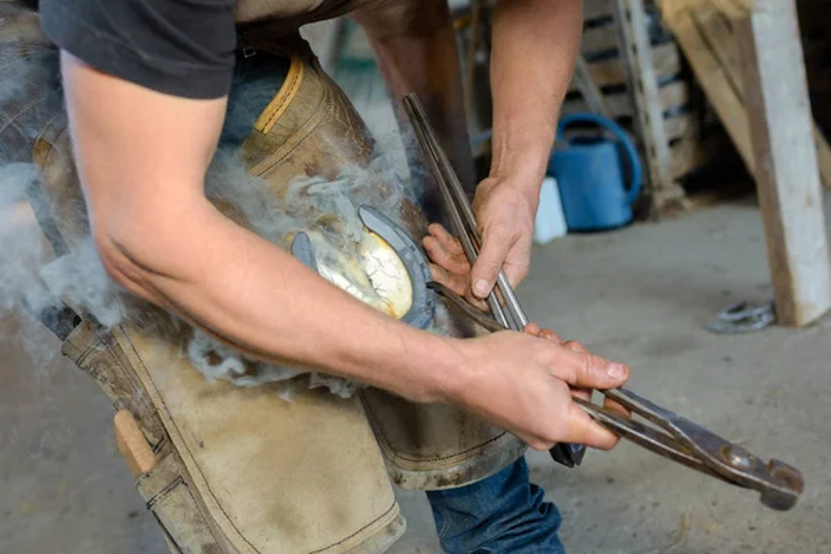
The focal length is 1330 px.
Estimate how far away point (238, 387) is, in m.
1.380
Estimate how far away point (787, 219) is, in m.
2.436
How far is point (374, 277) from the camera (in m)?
1.474
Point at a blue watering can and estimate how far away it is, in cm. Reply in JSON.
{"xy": [594, 176], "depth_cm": 365.0}
